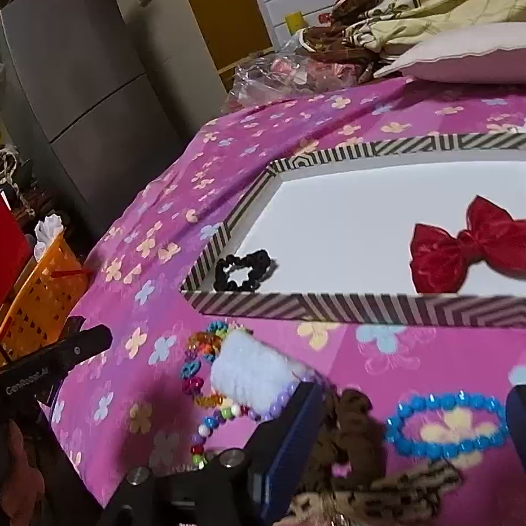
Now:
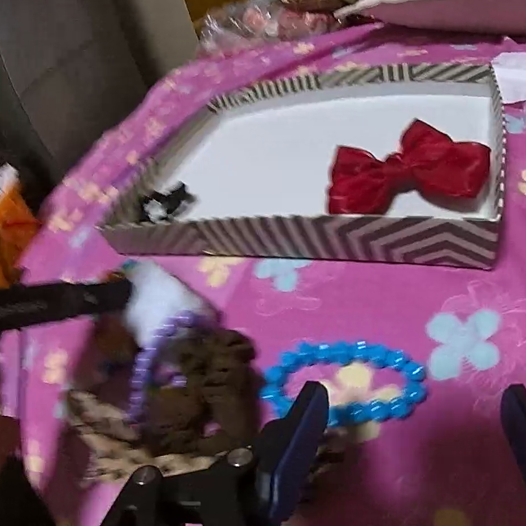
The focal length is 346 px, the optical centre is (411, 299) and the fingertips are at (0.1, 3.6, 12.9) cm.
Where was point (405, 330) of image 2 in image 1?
[493, 380]
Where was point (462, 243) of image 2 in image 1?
out of view
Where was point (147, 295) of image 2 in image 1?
[250, 360]
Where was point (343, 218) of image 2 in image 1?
[442, 297]
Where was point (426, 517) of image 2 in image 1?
[522, 517]
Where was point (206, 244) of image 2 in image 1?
[305, 311]
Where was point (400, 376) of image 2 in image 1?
[494, 415]
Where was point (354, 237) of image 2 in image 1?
[448, 310]
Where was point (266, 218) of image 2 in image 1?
[373, 296]
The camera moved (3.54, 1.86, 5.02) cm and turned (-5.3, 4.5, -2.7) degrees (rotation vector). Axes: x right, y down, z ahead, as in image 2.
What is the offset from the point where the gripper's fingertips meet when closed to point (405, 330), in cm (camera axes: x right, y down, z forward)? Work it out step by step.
In image 1: (493, 380)
Lens distortion: small
With the camera's turn undone = (493, 380) rotated by (5.3, -4.5, 2.7) degrees = (461, 349)
Parallax in x = 461 - 405 = 56 px
Pixels from centre = 461 - 411 = 50 px
Depth = (focal length × move right - pixels from centre × move ahead) / parallax = (346 × 3.54 - 50 × 5.02) / 56 = (1224.84 - 251) / 56 = 973.84 / 56 = 17.4 cm
Right of the camera = (x - centre x) × depth / focal length = (405 - 411) × 17.4 / 346 = -0.3 cm
Down from the camera = (y - centre y) × depth / focal length = (330 - 299) × 17.4 / 346 = 1.6 cm
Offset = (right, down, depth) - fingertips = (-0.3, 1.6, 17.4) - (0.1, 3.6, 12.9) = (-0.4, -2.0, 4.5) cm
Between the fingers? no
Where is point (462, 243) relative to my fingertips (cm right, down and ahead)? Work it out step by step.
In image 1: out of view, so can't triangulate
Depth by eye ≈ 16.5 cm
Right of the camera = (x - centre x) × depth / focal length = (462 - 411) × 16.5 / 346 = 2.4 cm
Down from the camera = (y - centre y) × depth / focal length = (243 - 299) × 16.5 / 346 = -2.7 cm
Offset = (right, down, depth) - fingertips = (2.4, -2.7, 16.5) - (0.1, 3.6, 12.9) = (2.3, -6.3, 3.6) cm
Between the fingers? no
